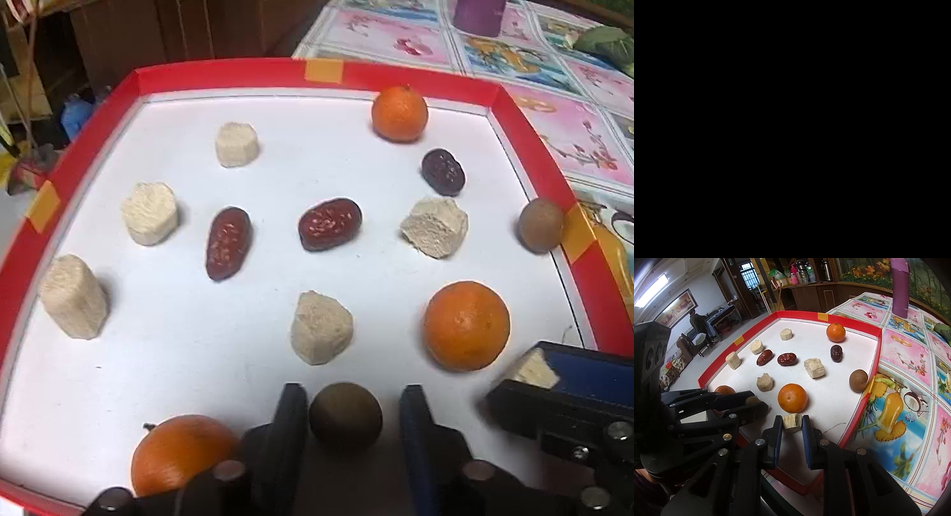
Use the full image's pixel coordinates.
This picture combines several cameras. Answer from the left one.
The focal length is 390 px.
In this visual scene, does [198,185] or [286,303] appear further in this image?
[198,185]

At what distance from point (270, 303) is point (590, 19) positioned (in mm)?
1485

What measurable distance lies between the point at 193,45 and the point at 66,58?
845 mm

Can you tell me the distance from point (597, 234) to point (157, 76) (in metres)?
0.304

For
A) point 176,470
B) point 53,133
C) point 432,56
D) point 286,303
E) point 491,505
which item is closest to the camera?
point 491,505

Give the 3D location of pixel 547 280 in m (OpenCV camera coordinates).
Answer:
(0.109, 0.009, 0.164)

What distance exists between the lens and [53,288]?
0.125 meters

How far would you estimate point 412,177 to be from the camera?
0.663 ft

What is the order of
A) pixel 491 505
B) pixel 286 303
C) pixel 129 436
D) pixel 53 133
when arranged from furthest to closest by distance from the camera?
pixel 53 133, pixel 286 303, pixel 129 436, pixel 491 505

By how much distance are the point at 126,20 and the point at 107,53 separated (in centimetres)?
17.9

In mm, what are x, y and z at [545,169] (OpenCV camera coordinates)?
(124, -52, 187)

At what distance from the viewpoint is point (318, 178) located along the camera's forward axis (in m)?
0.198

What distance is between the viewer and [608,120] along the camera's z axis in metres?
0.285

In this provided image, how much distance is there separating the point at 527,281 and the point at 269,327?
0.116 m

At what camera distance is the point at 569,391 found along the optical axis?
4.30 inches

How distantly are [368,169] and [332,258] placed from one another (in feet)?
0.210

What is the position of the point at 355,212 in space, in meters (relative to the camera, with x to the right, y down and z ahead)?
(0.016, -0.019, 0.163)

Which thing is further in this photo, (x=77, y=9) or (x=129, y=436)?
(x=77, y=9)

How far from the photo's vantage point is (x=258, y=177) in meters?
0.198

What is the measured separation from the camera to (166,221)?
164 mm

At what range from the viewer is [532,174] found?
200 mm

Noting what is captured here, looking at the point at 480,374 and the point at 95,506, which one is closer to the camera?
the point at 95,506

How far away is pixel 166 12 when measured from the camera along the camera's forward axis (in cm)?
111.9
